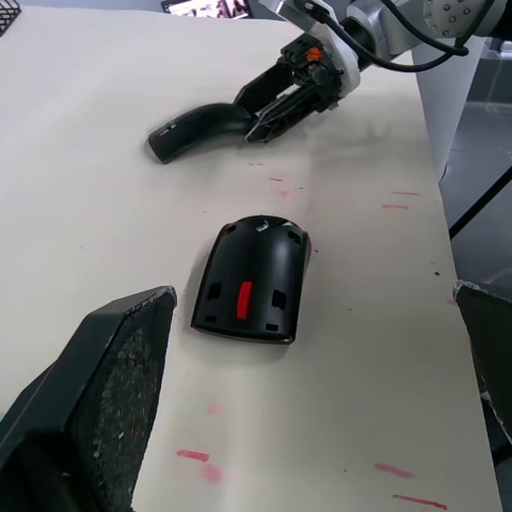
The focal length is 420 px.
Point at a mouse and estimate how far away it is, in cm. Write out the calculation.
Location: (253, 274)
Edge pixels: (205, 268), (302, 286)
Apparent size = sqrt((302 - 205)^2 + (286 - 268)^2) = 99 px
Actual size ≈ 6.0 cm
Depth = focal length * actual size / apparent size = 420 * 6.0 / 99 = 25.5 cm
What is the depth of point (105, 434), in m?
0.063
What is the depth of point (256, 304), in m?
0.231
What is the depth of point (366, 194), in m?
0.340
